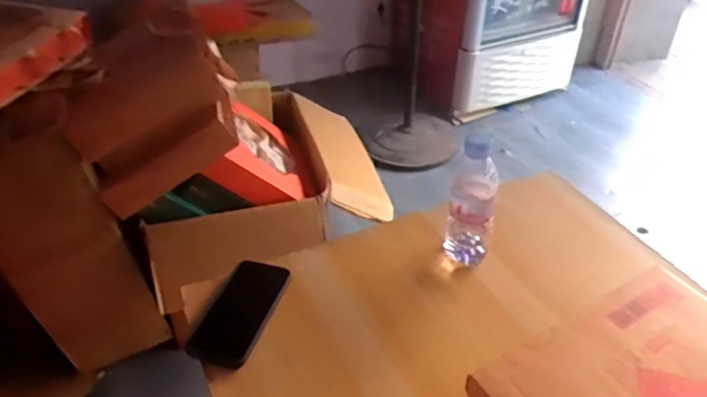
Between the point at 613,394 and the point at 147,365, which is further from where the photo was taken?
the point at 147,365

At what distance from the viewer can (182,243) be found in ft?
4.480

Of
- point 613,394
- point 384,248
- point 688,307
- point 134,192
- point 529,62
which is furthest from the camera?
point 529,62

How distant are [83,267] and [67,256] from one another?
50 mm

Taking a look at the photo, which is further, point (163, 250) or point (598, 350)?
point (163, 250)

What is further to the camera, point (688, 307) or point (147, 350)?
point (147, 350)

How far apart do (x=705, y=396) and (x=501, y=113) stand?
218.3 cm

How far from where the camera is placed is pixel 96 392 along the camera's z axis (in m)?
1.453

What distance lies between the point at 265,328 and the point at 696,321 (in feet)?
1.531

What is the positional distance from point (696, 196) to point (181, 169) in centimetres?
198.2

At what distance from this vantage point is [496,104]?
2.572 meters

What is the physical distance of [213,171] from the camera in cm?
126.4

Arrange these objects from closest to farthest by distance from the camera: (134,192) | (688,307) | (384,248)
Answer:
(688,307) → (384,248) → (134,192)

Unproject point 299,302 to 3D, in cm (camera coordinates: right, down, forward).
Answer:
(-6.5, 12.5, 71.1)

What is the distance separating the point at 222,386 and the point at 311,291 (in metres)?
0.152

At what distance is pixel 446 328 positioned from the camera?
0.733 metres

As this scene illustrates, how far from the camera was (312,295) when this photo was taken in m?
0.718

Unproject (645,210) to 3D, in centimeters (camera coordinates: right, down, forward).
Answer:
(105.5, 4.2, 213.1)

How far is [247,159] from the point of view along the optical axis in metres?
1.267

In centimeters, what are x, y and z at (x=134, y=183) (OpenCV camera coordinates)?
(-45.8, -3.1, 123.3)

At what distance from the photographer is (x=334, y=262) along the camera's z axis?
2.464ft

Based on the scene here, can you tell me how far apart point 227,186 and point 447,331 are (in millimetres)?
744

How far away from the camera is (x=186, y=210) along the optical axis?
132.4 centimetres
